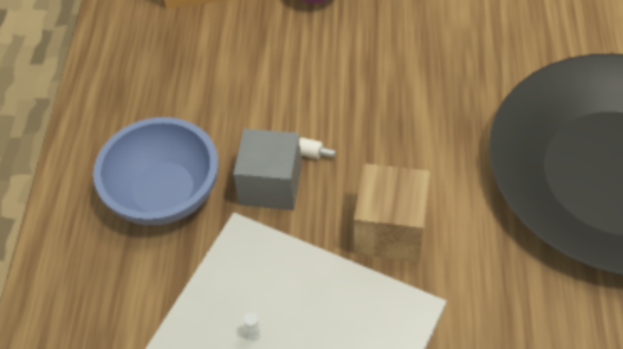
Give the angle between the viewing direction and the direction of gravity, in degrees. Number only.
35
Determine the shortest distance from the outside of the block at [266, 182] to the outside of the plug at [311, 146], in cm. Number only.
0.5
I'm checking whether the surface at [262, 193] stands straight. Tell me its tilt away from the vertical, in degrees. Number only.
0
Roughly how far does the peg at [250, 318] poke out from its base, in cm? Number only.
2.2
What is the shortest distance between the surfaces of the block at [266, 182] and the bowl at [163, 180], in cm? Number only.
1.3
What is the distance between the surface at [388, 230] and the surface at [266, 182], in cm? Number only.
8.6
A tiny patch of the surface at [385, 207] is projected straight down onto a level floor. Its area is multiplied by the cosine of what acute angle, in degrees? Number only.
0
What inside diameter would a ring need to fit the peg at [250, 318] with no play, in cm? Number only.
0.8
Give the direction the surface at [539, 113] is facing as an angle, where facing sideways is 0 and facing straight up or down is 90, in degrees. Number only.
64
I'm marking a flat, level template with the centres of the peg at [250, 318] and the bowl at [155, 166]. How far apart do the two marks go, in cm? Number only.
13.0
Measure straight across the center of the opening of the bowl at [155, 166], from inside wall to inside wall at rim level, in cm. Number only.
7.2
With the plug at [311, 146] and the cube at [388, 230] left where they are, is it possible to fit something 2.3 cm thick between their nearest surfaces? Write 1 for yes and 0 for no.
1
